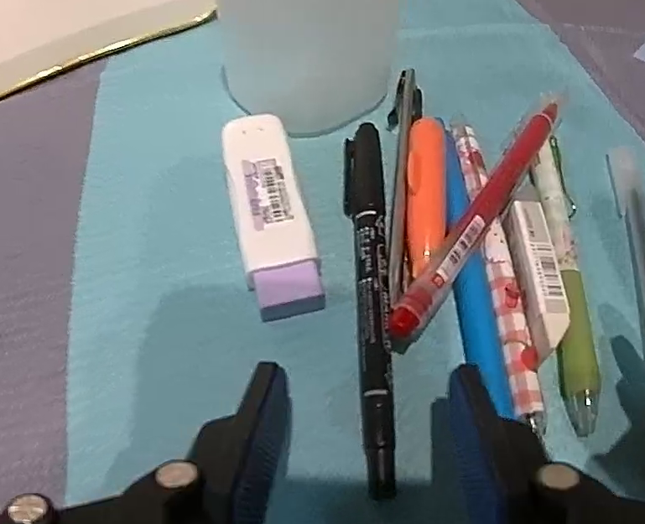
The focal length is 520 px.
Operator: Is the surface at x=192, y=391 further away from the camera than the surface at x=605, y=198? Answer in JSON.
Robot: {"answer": false}
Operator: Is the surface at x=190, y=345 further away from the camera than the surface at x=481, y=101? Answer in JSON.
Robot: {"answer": false}
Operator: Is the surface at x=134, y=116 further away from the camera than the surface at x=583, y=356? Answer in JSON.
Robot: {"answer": true}
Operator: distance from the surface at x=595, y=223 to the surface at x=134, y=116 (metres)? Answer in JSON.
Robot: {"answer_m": 0.203}
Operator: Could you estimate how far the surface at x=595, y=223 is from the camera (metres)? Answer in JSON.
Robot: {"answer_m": 0.180}
